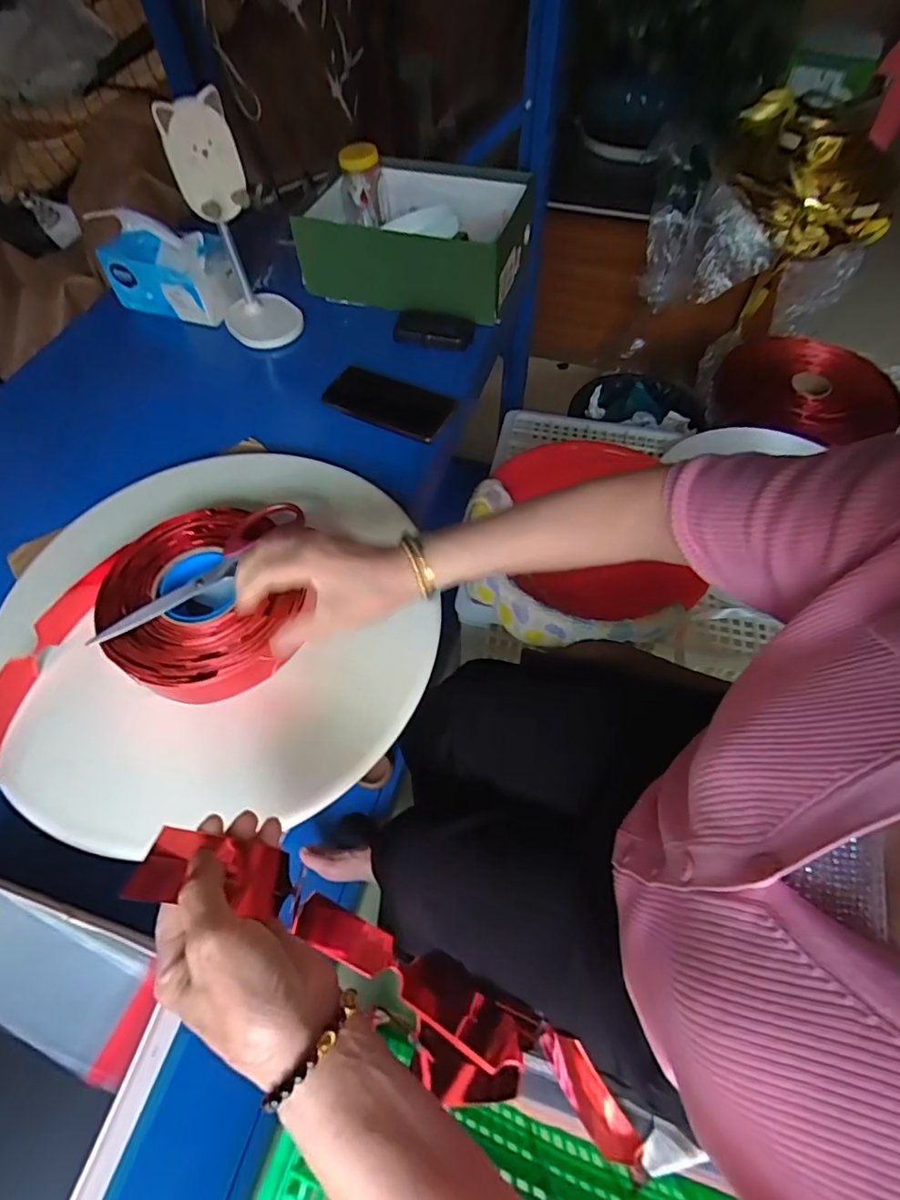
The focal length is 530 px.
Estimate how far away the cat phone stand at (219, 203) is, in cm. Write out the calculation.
Opposite edges: (178, 98), (274, 350)
True size ≈ 34.9 cm
Size in the image = √((274 − 178)² + (350 − 98)²) = 270 px
Depth = focal length × true size / size in the image = 530 × 34.9 / 270 = 68.5 cm
